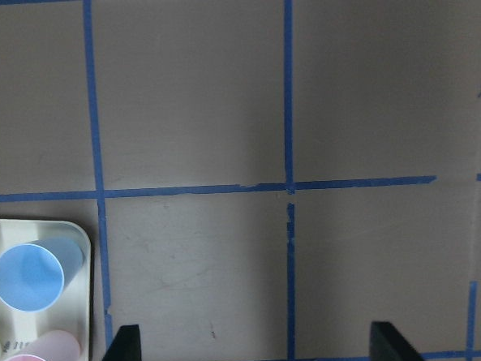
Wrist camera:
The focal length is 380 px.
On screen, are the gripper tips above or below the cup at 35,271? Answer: Below.
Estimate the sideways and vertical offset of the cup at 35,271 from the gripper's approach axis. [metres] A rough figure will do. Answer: 0.24 m to the left / 0.07 m down.
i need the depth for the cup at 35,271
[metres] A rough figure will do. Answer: 0.46 m.
